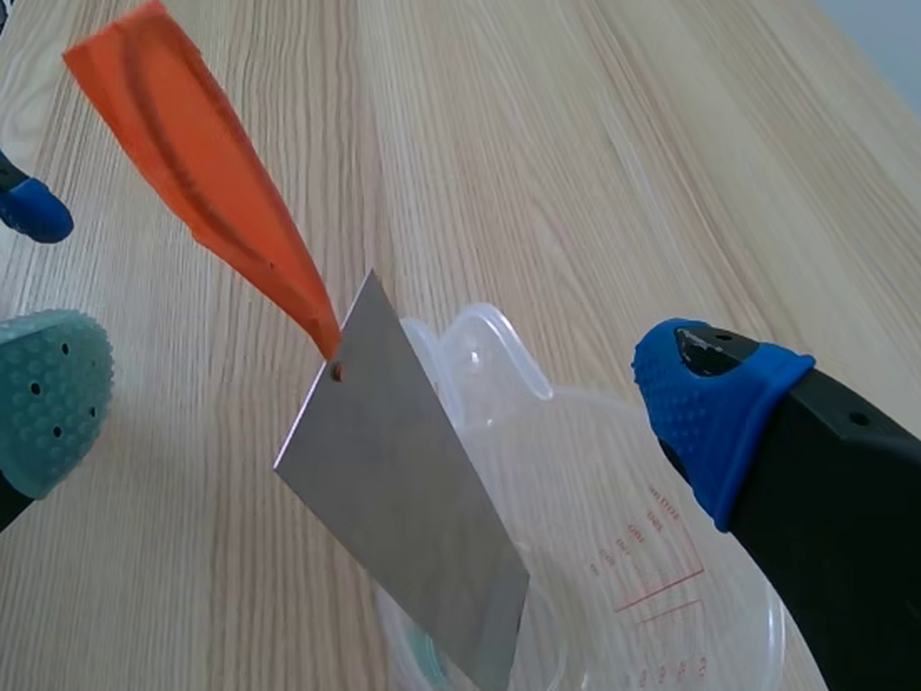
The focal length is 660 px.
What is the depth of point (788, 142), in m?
0.413
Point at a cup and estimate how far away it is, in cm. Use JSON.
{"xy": [643, 598], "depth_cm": 19.6}
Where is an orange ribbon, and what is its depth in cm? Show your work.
Position in the image: (211, 179)
Edge pixels: (109, 26), (336, 350)
Apparent size = √((336 − 109)² + (350 − 26)²) = 396 px
Actual size ≈ 6.0 cm
Depth = focal length × actual size / apparent size = 660 × 6.0 / 396 = 10.0 cm
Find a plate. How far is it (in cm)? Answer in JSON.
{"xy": [411, 513], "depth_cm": 14.5}
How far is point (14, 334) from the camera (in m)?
0.090
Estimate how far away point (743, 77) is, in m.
0.453
